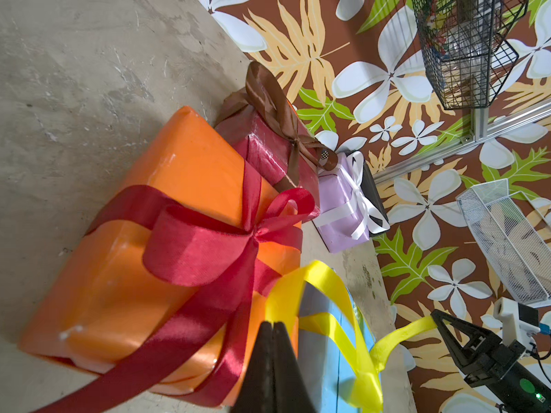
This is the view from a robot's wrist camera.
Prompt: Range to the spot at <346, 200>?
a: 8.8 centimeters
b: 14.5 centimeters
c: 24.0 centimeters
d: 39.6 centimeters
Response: d

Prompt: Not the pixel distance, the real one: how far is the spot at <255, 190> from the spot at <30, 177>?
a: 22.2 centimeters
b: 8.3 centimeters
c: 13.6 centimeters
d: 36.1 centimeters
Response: c

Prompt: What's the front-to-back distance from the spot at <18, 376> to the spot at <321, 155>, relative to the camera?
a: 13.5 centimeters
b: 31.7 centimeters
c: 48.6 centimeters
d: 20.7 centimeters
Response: d

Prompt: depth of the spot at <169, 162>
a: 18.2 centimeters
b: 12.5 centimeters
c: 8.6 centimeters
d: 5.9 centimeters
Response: b

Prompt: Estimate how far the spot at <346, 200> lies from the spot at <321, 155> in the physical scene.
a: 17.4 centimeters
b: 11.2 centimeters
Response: b

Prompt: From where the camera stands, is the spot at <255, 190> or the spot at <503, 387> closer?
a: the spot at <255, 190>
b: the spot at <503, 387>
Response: a

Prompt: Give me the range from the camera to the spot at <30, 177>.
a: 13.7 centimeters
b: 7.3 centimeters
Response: a

